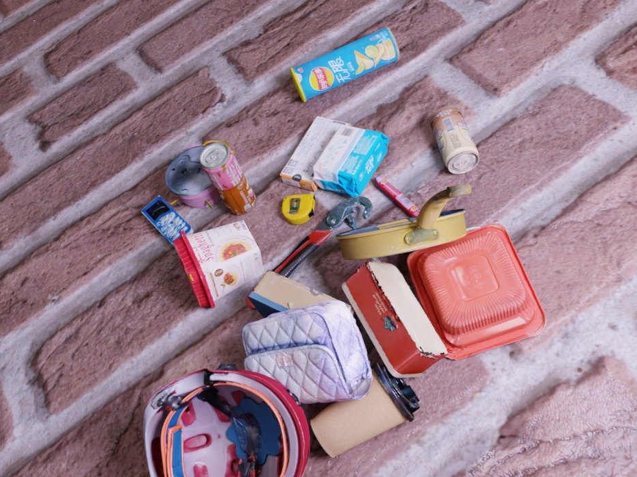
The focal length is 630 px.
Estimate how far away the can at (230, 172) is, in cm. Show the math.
Edge pixels: (205, 142), (249, 210)
Actual size ≈ 14.5 cm
Apparent size = √((249 − 205)² + (210 − 142)²) = 81 px
Distance from the camera = focal length × actual size / apparent size = 630 × 14.5 / 81 = 112.8 cm
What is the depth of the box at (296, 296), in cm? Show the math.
Edge pixels: (267, 271), (335, 300)
Actual size ≈ 11.3 cm
Apparent size = √((335 − 267)² + (300 − 271)²) = 74 px
Distance from the camera = focal length × actual size / apparent size = 630 × 11.3 / 74 = 96.2 cm
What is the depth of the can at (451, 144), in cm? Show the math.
Edge pixels: (442, 107), (467, 172)
Actual size ≈ 12.1 cm
Apparent size = √((467 − 442)² + (172 − 107)²) = 70 px
Distance from the camera = focal length × actual size / apparent size = 630 × 12.1 / 70 = 108.9 cm
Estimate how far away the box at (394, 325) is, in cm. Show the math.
Edge pixels: (361, 266), (425, 370)
Actual size ≈ 17.9 cm
Apparent size = √((425 − 361)² + (370 − 266)²) = 122 px
Distance from the camera = focal length × actual size / apparent size = 630 × 17.9 / 122 = 92.4 cm
